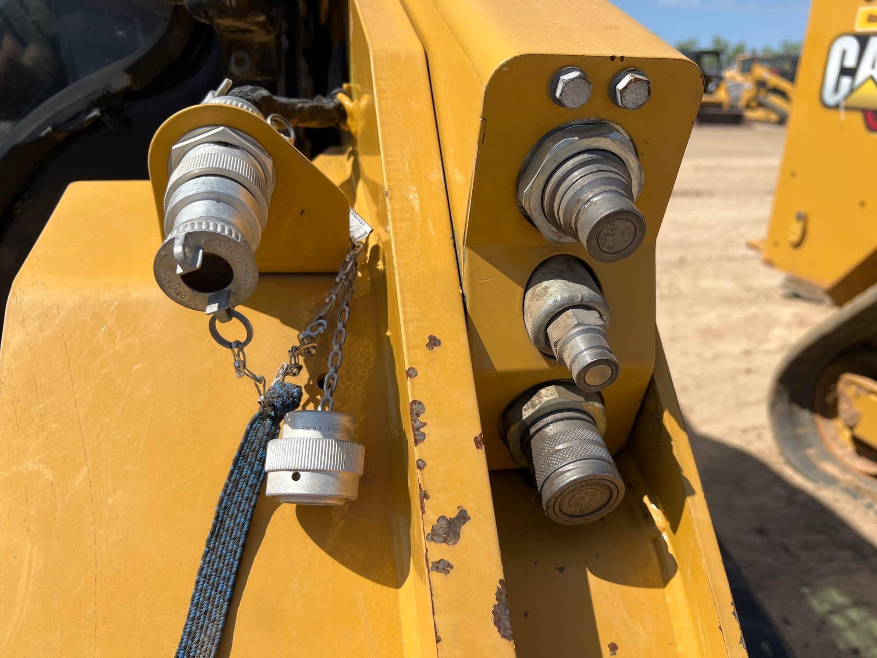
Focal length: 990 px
i need the depth for the metal chain @ (304, 336)
Answer in cm. A rough figure will do. Tell me briefly.
Answer: It's 48 centimetres away.
i need the depth for the metal dust cap @ (315, 459)
Answer in cm. A rough figure will do. Tell me briefly.
Answer: It's 42 centimetres away.
i need the depth for the hex nut @ (559, 155)
Answer in cm. A rough figure will do. Tell me briefly.
Answer: It's 41 centimetres away.
i need the depth for pixel (241, 541)
Answer in cm. A rough figure will do. Tell me briefly.
Answer: It's 44 centimetres away.
i need the depth for pixel (647, 552)
Answer in cm. A rough figure will do. Tell me briefly.
Answer: It's 46 centimetres away.
i need the depth for pixel (129, 201)
Answer in cm. A rough figure will do. Tell me briefly.
Answer: It's 58 centimetres away.
i need the depth for pixel (25, 0)
Answer in cm. A rough figure will do. Tell me briefly.
Answer: The depth is 64 centimetres.
